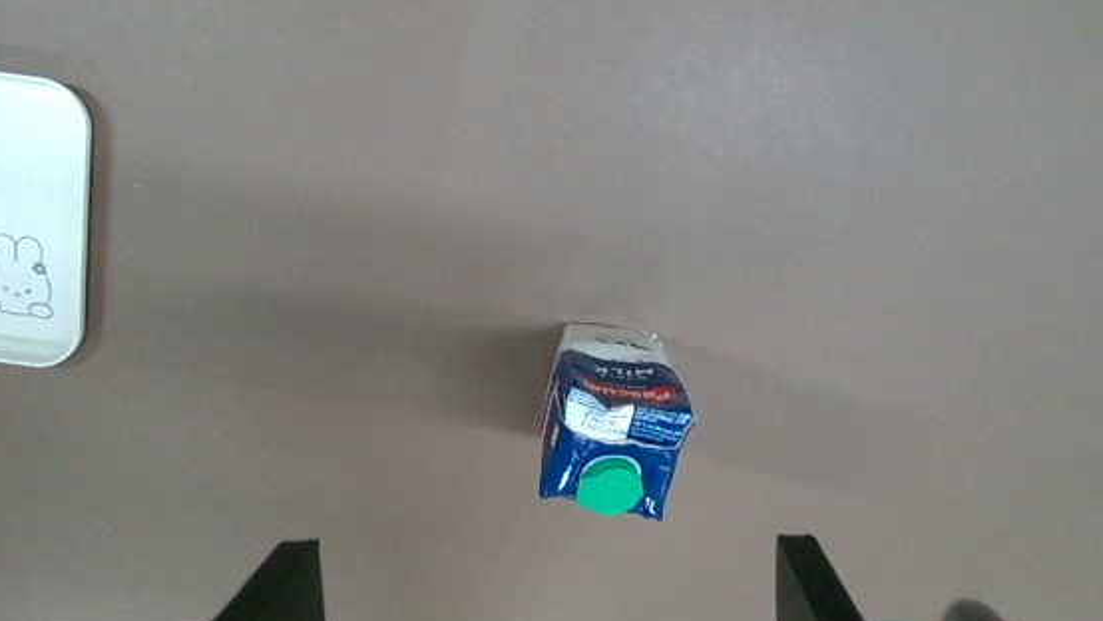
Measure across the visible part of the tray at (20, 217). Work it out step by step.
Physical size ~ 22.1 cm
Opposite edges: (24, 76), (24, 365)
Size in pixels = 365 - 76 = 289 px
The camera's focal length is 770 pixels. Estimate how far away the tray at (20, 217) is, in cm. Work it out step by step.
Distance = focal length * physical size / size in pixels = 770 * 22.1 / 289 = 58.9 cm
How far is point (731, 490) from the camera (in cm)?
61.2
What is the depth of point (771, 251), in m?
0.581
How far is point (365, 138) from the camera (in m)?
0.571
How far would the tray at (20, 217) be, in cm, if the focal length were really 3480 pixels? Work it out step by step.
Distance = focal length * physical size / size in pixels = 3480 * 22.1 / 289 = 266.1 cm
